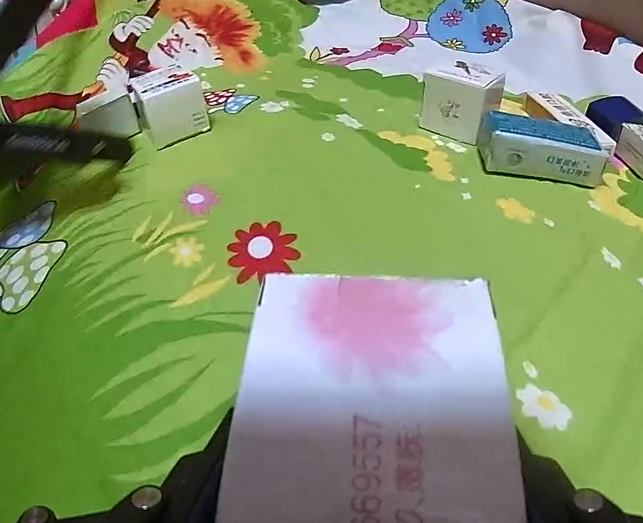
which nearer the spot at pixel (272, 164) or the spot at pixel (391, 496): The spot at pixel (391, 496)
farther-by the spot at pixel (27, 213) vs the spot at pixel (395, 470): 16 cm
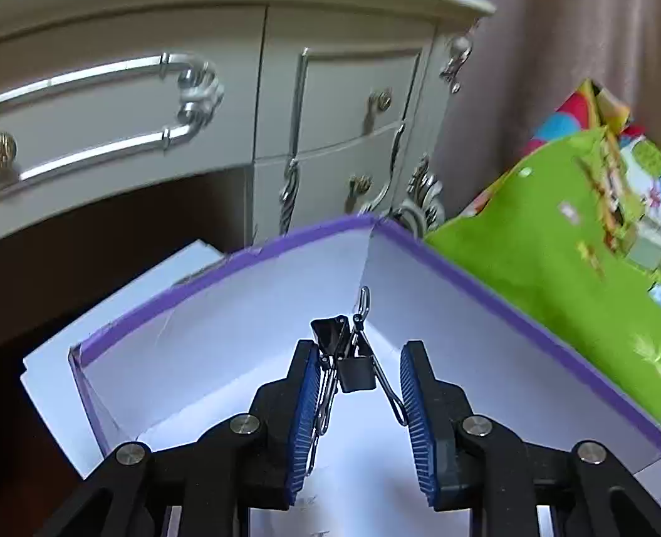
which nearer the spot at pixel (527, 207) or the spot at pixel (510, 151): The spot at pixel (527, 207)
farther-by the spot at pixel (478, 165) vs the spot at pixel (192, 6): 52 cm
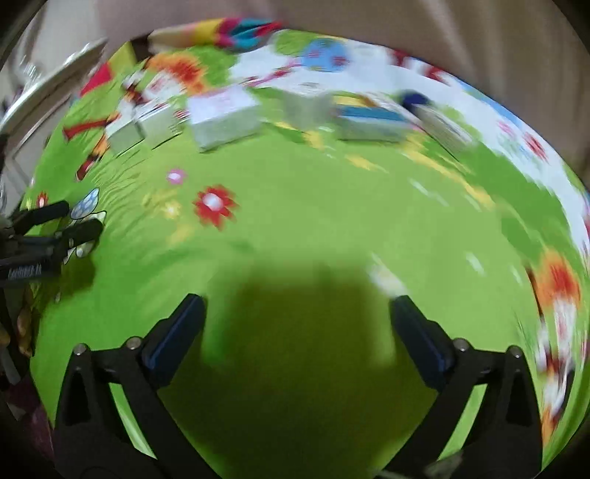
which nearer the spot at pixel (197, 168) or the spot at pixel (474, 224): The spot at pixel (474, 224)
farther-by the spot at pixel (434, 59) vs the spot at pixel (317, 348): 13 cm
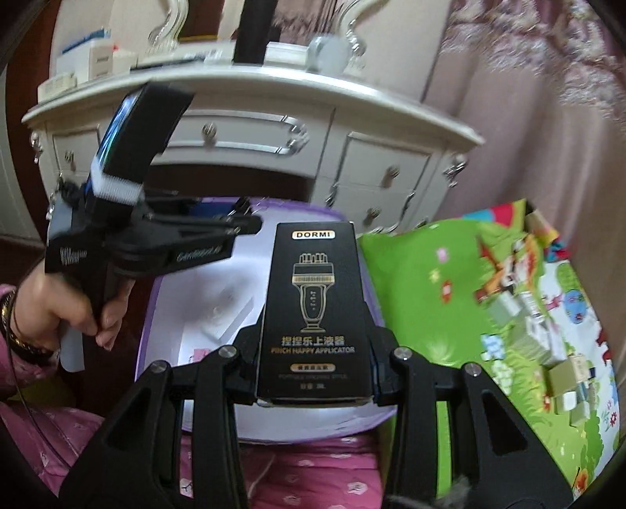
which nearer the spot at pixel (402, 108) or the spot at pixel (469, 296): The spot at pixel (469, 296)
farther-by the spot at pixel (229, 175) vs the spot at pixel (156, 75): 34 cm
